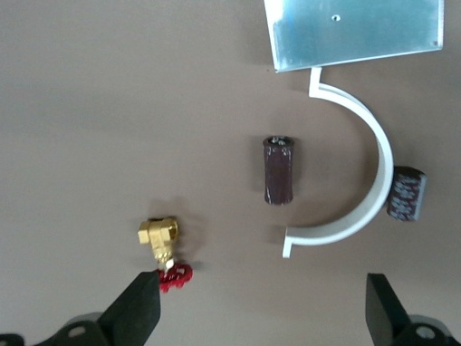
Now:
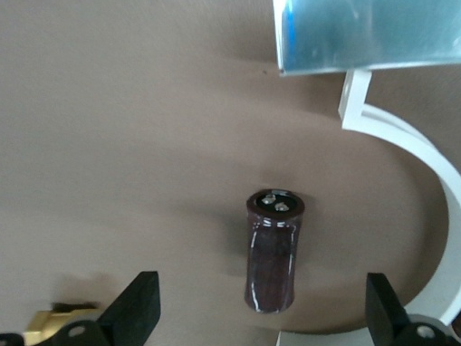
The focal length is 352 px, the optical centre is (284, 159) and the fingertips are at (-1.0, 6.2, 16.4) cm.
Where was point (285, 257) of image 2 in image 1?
[285, 169]
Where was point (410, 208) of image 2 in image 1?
[355, 142]
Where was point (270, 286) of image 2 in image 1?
[278, 188]
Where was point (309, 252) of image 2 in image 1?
[300, 172]
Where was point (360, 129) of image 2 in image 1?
[319, 97]
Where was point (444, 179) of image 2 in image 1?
[369, 124]
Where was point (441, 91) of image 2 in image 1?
[363, 73]
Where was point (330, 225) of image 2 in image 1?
[310, 155]
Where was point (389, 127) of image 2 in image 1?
[336, 95]
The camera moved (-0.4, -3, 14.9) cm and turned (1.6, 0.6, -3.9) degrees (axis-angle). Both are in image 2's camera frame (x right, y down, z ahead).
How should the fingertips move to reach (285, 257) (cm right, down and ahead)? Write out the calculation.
Same point in image 1: (285, 169)
Lens distortion: small
Corrected for the turn = (285, 169) rotated by (-1.6, -0.6, 3.9) degrees = (280, 179)
Parallax in y = 179 - 257 = -78 px
Pixels from centre = 179 - 159 = 20 px
Depth = (focal length × move down - pixels from centre × move ahead) / parallax = (352 × (-3) - 20 × 14.9) / (-78) = (-1056 - 298) / (-78) = -1354 / (-78) = 17.4 cm
Right of the camera = (x - centre x) × depth / focal length = (285 - 284) × 17.4 / 352 = 0.0 cm
Down from the camera = (y - centre y) × depth / focal length = (257 - 159) × 17.4 / 352 = 4.8 cm
From the fingertips = (right, down, depth) - fingertips = (0.0, 4.8, 17.4) - (-1.0, 6.2, 16.4) = (1.0, -1.4, 1.0) cm
Between the fingers? maybe
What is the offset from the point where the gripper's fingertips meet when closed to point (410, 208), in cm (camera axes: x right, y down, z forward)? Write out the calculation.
Same point in image 1: (355, 142)
Lens distortion: small
Corrected for the turn = (355, 142) rotated by (-1.6, -0.6, 3.9) degrees = (352, 157)
Parallax in x = 352 - 410 = -58 px
Pixels from centre = 352 - 284 = 68 px
Depth = (focal length × move right - pixels from centre × move ahead) / parallax = (352 × (-0.4) - 68 × 14.9) / (-58) = (-140.8 - 1013.2) / (-58) = -1154 / (-58) = 19.9 cm
Right of the camera = (x - centre x) × depth / focal length = (410 - 284) × 19.9 / 352 = 7.1 cm
Down from the camera = (y - centre y) × depth / focal length = (208 - 159) × 19.9 / 352 = 2.8 cm
From the fingertips = (right, down, depth) - fingertips = (7.1, 2.8, 19.9) - (-1.0, 6.2, 16.4) = (8.1, -3.4, 3.5) cm
Between the fingers? no
